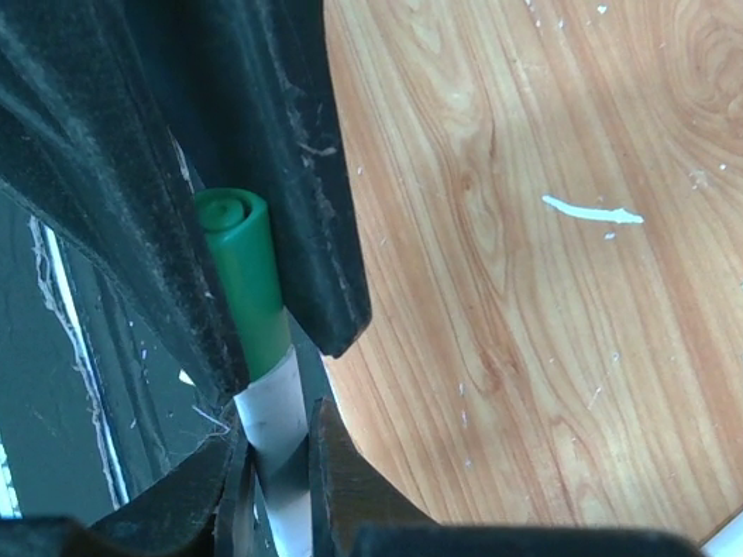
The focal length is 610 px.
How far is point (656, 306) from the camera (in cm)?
20.5
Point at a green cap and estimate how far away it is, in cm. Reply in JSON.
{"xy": [233, 212], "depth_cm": 8.1}
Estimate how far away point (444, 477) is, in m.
0.22
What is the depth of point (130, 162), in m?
0.06
